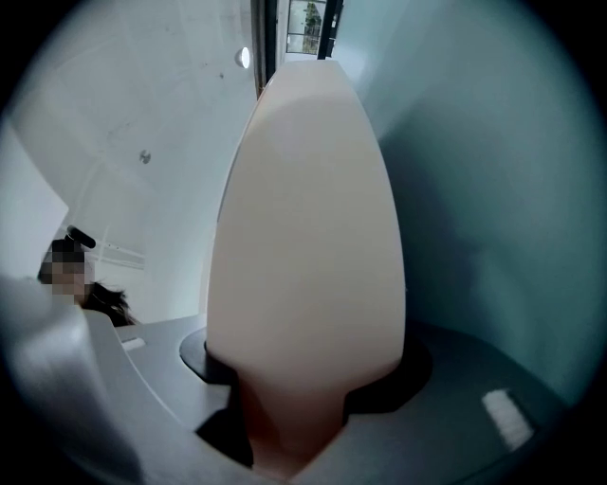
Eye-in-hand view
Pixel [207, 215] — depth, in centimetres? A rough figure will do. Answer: Its depth is about 204 centimetres.
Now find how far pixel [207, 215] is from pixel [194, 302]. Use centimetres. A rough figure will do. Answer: 136 centimetres or so.
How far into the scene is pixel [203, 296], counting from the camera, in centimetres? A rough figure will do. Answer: The depth is 174 centimetres.
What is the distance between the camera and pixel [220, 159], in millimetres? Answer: Looks like 2296 millimetres.
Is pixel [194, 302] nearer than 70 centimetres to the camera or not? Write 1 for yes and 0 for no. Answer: 0
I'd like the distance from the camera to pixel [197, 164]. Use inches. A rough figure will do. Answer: The camera is 83 inches from pixel [197, 164].
